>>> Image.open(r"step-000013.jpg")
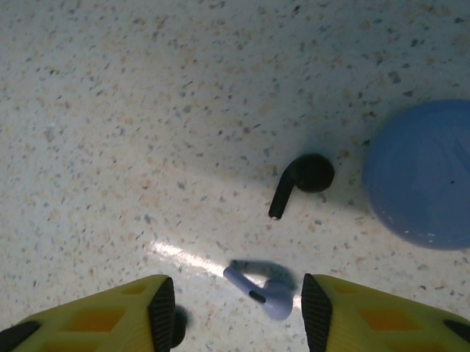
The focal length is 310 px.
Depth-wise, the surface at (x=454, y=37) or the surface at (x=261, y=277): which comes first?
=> The surface at (x=454, y=37), by the look of it.
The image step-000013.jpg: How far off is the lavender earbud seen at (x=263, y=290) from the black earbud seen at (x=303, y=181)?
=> ~49 millimeters
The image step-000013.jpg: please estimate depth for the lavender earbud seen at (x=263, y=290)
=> The lavender earbud seen at (x=263, y=290) sits about 127 millimeters away.
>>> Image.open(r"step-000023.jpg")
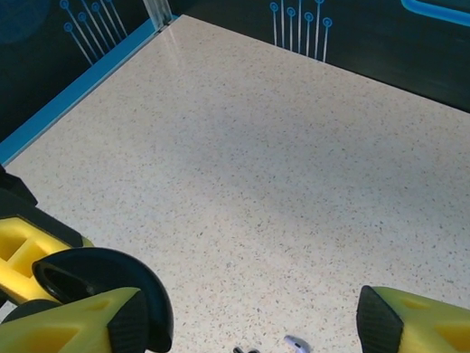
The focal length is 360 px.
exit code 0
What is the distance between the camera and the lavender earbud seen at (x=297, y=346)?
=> 410 millimeters or so.
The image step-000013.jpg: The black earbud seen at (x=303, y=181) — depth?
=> 117 millimeters or so.
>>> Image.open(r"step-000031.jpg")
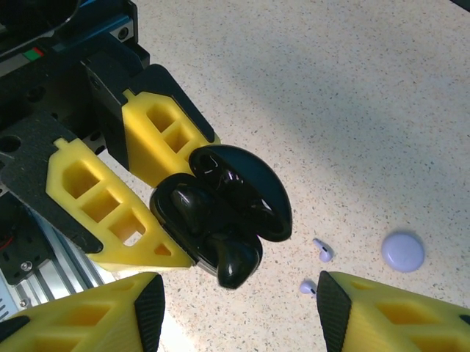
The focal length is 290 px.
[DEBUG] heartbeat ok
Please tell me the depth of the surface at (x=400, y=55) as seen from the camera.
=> That's 463 millimeters.
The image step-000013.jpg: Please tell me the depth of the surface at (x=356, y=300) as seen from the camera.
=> Depth: 71 millimeters.
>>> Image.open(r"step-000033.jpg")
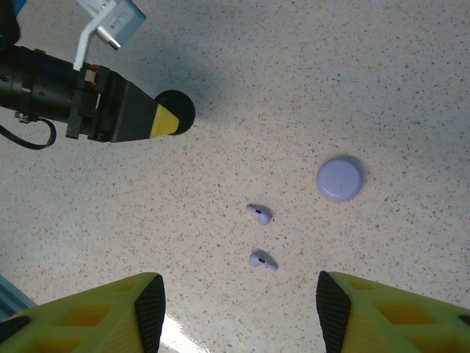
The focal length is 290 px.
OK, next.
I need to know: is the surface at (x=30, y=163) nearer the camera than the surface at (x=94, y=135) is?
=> No
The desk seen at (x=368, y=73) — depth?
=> Looks like 355 millimeters.
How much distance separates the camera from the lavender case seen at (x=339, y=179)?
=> It's 315 millimeters away.
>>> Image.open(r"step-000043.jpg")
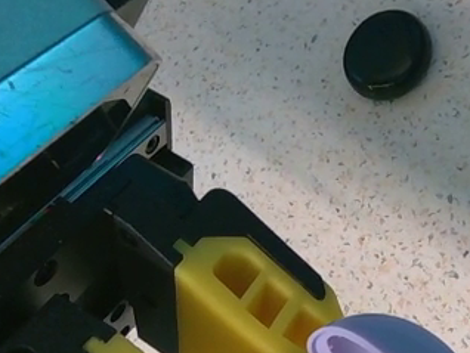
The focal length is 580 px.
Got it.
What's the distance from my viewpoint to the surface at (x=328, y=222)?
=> Close to 319 millimeters.
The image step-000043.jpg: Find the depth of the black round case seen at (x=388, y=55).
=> It's 304 millimeters away.
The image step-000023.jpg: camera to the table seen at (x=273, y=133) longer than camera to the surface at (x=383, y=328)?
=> Yes
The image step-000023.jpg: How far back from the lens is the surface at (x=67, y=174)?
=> 623 millimeters from the camera.
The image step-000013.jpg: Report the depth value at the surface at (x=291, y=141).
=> Maybe 125 millimeters.
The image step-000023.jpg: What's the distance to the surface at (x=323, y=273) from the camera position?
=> It's roughly 464 millimeters from the lens.
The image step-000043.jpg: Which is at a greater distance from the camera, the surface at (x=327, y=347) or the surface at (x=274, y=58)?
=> The surface at (x=274, y=58) sits farther back.
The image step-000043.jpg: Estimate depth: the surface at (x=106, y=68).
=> 83 millimeters from the camera.
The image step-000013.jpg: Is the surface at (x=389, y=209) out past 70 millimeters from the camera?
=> Yes
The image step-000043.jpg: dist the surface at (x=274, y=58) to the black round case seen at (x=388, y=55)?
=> About 90 millimeters.
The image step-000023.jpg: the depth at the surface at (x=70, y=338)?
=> About 70 millimeters.
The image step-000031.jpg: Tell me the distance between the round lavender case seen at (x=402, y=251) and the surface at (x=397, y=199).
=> Around 75 millimeters.
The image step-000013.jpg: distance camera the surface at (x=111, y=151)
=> Approximately 153 millimeters.
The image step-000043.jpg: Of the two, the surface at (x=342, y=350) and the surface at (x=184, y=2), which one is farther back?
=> The surface at (x=184, y=2).
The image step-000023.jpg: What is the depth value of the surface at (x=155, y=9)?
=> Looks like 840 millimeters.
